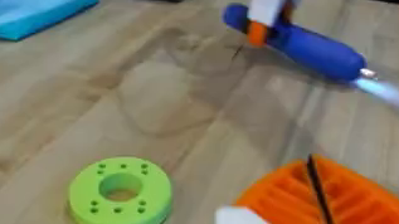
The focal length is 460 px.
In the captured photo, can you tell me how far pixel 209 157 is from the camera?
0.464 m

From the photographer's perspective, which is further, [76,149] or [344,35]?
[344,35]

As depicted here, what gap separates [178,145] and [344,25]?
438mm

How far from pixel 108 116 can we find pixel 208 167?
0.141 meters

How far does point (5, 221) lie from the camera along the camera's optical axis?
378 millimetres

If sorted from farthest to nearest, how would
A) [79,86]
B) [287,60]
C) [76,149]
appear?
[287,60] → [79,86] → [76,149]

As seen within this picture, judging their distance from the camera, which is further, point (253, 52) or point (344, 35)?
point (344, 35)

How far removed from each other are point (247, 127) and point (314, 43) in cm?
16.7

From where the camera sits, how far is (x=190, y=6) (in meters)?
0.822

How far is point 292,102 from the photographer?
56.4 cm

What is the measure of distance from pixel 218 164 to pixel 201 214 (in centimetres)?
7.4

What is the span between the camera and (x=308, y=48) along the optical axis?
60.3 cm

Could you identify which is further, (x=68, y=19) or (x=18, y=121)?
(x=68, y=19)

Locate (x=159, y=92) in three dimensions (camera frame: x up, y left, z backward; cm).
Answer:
(2.4, 5.0, -56.9)

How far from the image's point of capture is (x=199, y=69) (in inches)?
24.64

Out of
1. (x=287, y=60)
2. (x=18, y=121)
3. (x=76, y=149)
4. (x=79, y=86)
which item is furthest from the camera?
(x=287, y=60)

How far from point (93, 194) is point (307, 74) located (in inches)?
14.17

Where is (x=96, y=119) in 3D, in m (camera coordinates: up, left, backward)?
(-0.009, 0.115, -0.511)

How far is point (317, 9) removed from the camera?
84.7cm

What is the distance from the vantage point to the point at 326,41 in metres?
0.604

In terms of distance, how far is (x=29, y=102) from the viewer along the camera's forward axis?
1.753 feet

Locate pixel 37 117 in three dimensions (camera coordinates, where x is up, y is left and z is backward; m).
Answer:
(-0.007, 0.181, -0.510)

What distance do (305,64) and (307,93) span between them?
0.054 m
